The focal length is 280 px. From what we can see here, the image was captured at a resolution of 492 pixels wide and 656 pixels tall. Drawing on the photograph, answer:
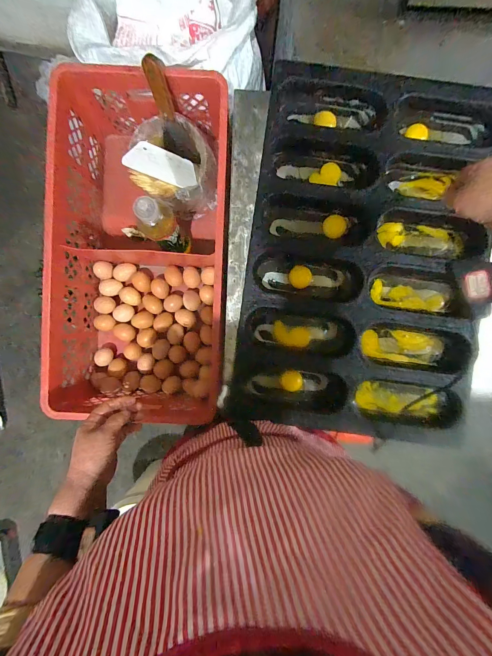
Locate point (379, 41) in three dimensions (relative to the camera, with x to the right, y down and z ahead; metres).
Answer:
(0.248, -0.531, 0.525)

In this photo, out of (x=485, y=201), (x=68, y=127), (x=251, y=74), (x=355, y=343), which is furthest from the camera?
(x=251, y=74)

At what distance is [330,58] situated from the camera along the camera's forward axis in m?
0.53

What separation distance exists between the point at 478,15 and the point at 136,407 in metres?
0.92

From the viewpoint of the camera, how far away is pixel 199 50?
52.5 cm

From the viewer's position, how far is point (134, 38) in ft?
2.08

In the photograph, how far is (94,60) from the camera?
55.2 cm

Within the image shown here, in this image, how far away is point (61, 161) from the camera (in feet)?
1.81

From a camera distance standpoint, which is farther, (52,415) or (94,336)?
(94,336)

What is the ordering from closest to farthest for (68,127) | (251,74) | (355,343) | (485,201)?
(485,201), (355,343), (68,127), (251,74)

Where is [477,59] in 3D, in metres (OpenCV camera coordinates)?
(0.449, -0.520, 0.549)

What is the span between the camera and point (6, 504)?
122.2cm

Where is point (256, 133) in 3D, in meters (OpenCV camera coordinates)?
(0.018, -0.351, 0.512)

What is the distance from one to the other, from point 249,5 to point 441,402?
83.2 cm

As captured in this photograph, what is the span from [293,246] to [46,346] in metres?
0.49

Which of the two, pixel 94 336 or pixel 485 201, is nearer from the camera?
pixel 485 201

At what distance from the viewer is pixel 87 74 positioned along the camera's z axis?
1.810ft

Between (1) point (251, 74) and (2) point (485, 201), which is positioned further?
(1) point (251, 74)

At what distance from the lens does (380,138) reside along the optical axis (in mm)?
482

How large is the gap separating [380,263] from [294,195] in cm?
19.2

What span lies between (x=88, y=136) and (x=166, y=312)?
1.378ft

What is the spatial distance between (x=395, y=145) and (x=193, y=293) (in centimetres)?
48.8

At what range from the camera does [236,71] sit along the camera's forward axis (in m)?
0.58
